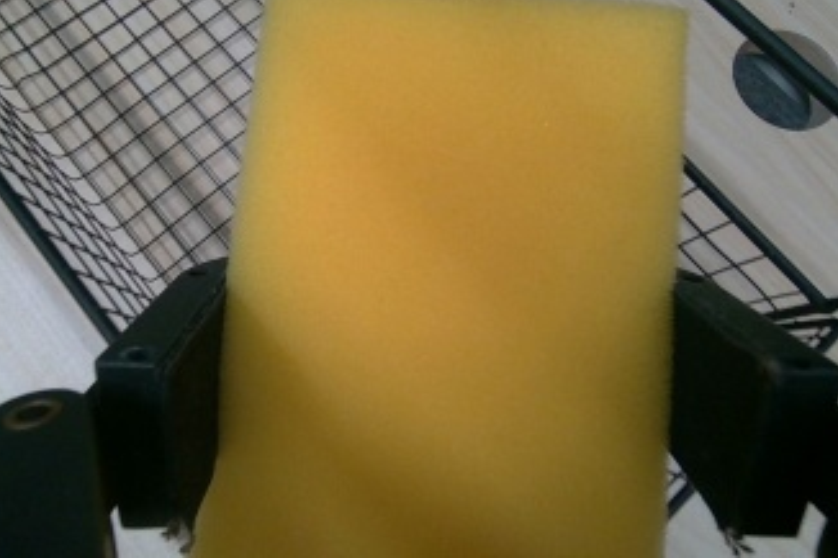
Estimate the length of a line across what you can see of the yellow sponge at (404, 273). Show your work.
Real span ≈ 6.6 cm
Opposite edges: (229, 266), (668, 286)
Span in pixels = √((668 - 229)² + (286 - 266)²) = 439 px
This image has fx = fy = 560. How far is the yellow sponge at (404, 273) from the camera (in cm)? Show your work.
Depth = focal length · real span / span in pixels = 560 · 6.6 / 439 = 8.4 cm
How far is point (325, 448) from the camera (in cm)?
8.2
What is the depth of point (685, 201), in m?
0.231
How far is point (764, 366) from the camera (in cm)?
6.5
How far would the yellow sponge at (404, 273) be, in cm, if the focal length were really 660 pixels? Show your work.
Depth = focal length · real span / span in pixels = 660 · 6.6 / 439 = 9.9 cm
